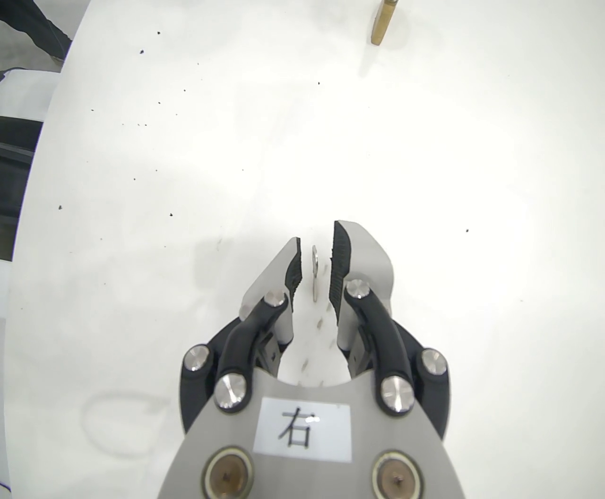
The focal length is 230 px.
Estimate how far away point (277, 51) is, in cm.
16.1
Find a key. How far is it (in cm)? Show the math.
Location: (315, 274)
Opposite edges: (315, 245), (315, 302)
Apparent span = 302 - 245 = 57 px
Actual span: about 3.7 cm
Depth = focal length * actual span / apparent span = 230 * 3.7 / 57 = 14.9 cm
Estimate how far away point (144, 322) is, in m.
0.150
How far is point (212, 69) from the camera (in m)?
0.161
